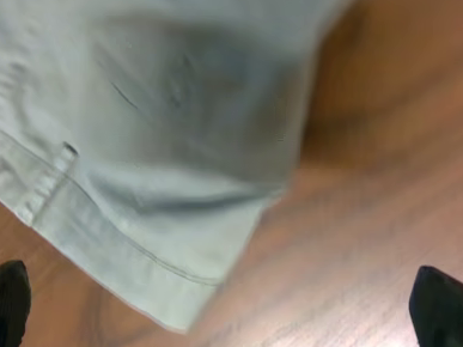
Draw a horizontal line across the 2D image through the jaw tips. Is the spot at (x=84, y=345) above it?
no

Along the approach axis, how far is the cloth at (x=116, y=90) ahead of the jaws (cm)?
11.8

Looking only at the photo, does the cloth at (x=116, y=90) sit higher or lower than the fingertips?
higher

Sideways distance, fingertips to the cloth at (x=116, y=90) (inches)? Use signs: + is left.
2.1

